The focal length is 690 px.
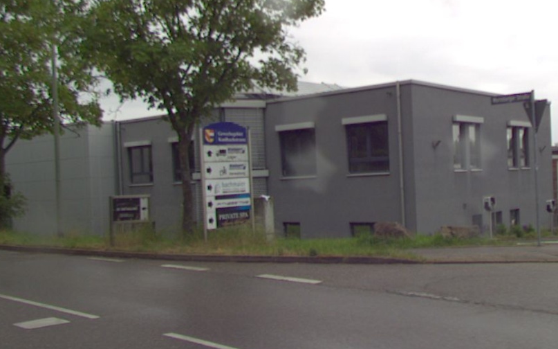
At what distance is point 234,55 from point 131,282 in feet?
22.9

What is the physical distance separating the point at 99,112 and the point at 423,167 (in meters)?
11.2

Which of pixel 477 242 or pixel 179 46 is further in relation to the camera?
pixel 477 242

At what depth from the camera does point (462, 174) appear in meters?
26.2

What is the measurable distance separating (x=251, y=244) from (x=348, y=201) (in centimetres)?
1101

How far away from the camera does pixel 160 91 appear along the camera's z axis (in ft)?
51.7

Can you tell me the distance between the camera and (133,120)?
116 feet

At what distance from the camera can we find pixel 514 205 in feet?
97.1

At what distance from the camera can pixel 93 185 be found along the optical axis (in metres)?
35.4

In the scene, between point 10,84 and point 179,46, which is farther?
point 10,84

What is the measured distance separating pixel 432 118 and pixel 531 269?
46.6 ft

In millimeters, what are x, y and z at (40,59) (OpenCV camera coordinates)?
(-7118, -3363, 22118)

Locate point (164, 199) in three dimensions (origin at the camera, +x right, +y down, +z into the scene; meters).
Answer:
(-5.32, 1.15, 33.76)

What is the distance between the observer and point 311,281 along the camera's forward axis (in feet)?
34.9

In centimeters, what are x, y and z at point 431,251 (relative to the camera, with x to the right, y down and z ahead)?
(336, 165, 1480)

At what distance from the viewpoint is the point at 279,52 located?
1785 cm

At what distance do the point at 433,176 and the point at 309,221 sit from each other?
5405 mm

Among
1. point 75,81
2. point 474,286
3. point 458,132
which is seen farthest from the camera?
point 458,132

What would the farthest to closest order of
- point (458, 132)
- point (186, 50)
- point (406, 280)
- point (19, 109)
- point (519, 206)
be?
point (519, 206) > point (458, 132) > point (19, 109) > point (186, 50) > point (406, 280)

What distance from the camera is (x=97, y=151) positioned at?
35619 mm

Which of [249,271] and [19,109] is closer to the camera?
[249,271]

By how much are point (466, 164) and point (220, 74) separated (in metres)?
12.2

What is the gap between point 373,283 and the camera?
10191 millimetres
